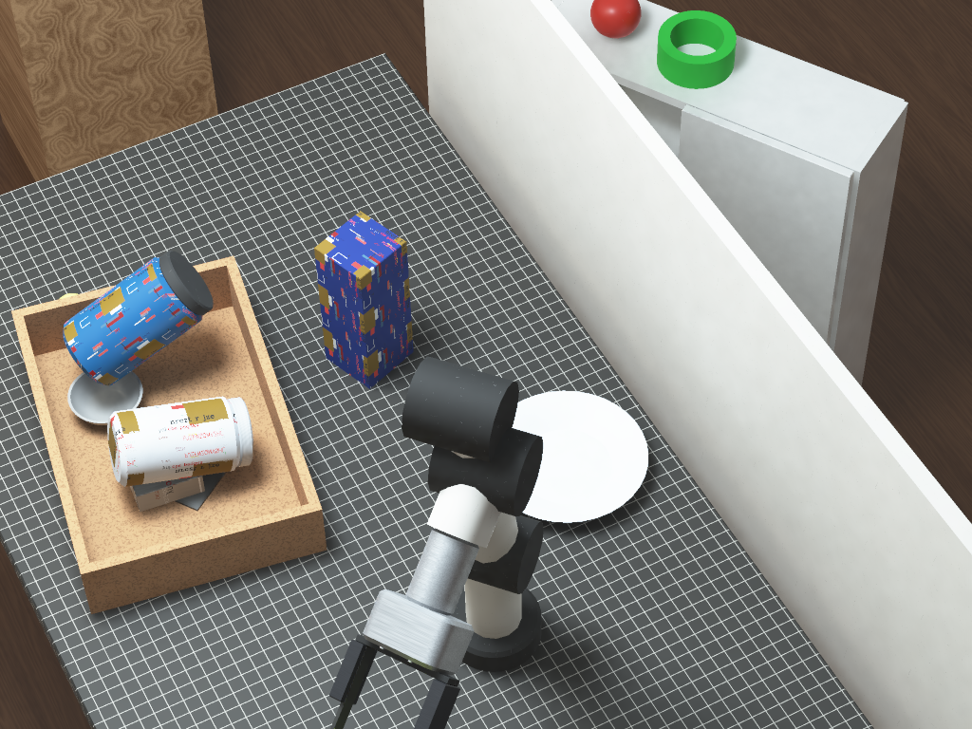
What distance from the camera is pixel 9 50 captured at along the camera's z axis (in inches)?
155.94

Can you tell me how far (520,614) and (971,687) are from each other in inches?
18.27

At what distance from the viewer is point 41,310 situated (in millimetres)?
2744

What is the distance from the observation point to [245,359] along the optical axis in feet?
9.146

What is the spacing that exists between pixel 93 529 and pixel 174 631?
164 millimetres

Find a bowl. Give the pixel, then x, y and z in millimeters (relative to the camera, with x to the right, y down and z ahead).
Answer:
(103, 398), at (-434, 38, 2750)

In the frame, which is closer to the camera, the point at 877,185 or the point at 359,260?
the point at 359,260

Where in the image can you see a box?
(364, 299)

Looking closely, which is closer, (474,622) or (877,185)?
(474,622)

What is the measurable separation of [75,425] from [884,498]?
923mm

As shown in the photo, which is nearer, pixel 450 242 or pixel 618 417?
pixel 618 417

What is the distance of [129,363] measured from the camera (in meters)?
2.685

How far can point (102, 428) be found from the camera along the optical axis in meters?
2.727

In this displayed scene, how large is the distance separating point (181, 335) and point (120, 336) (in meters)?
0.157

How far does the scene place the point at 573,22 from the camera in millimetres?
3506

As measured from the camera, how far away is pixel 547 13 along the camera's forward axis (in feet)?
8.985

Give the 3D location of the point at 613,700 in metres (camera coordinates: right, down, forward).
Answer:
(0.131, 0.347, 2.494)

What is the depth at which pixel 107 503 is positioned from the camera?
8.729 feet

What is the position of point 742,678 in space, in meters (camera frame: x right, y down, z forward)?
(0.266, 0.325, 2.509)
